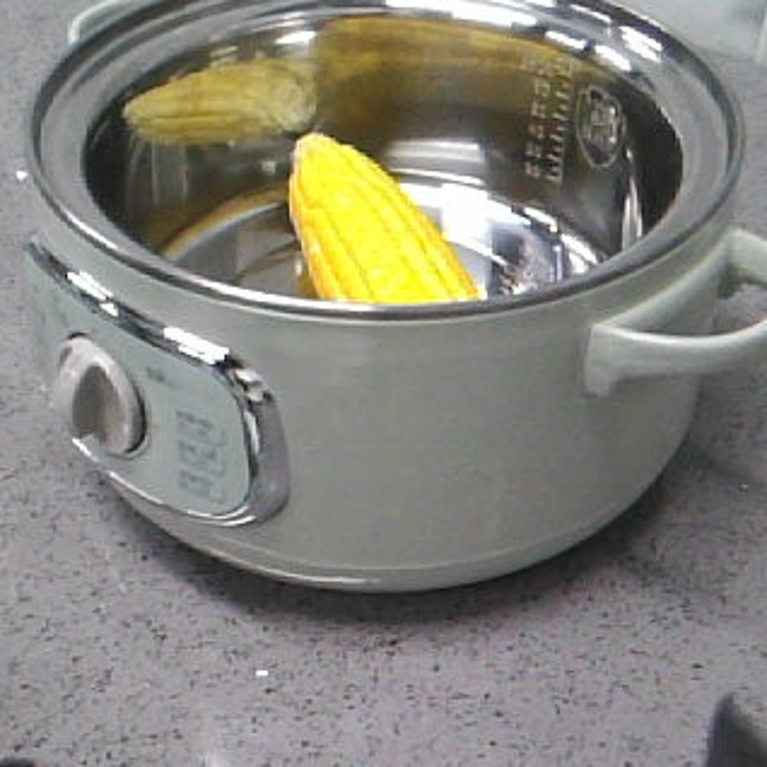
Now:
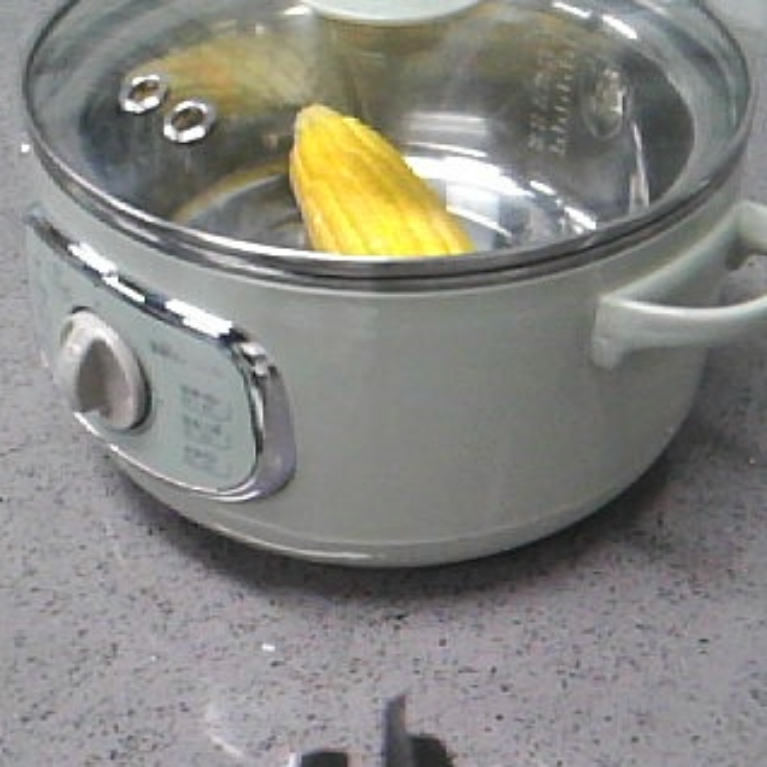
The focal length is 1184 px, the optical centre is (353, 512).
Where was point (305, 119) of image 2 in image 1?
[303, 148]
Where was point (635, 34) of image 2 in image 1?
[628, 66]
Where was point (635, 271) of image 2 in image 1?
[627, 300]
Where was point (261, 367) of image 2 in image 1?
[256, 394]
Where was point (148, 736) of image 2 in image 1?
[141, 764]
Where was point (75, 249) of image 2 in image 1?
[74, 277]
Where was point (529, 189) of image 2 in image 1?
[524, 216]
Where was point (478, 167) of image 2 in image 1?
[474, 194]
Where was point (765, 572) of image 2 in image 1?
[758, 597]
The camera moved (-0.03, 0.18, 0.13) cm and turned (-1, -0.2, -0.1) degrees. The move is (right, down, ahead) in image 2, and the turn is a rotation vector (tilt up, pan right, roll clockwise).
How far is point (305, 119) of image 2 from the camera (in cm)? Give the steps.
Same point in image 1: (303, 148)
Lens distortion: small
With the camera's turn undone = (303, 148) rotated by (1, 0.2, 0.1) degrees = (308, 125)
Parallax in y = 125 - 119 = 6 px, too small to triangulate
Estimated depth ≈ 48.3 cm
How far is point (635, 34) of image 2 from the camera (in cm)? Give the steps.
Same point in image 1: (628, 66)
Lens distortion: small
With the camera's turn undone = (628, 66) rotated by (1, 0.2, 0.1) degrees = (635, 42)
Parallax in y = 42 - 34 = 8 px, too small to triangulate
Estimated depth ≈ 43.3 cm
